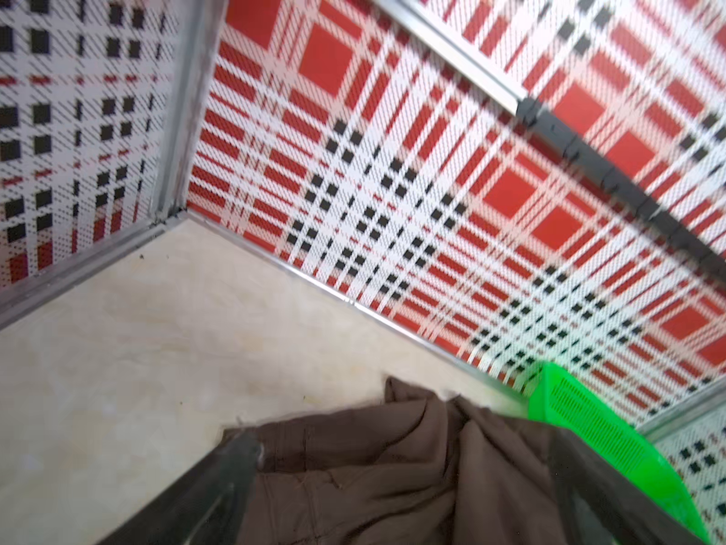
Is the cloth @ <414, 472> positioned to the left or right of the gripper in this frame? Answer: Right
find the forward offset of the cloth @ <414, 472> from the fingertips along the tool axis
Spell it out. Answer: Seven inches
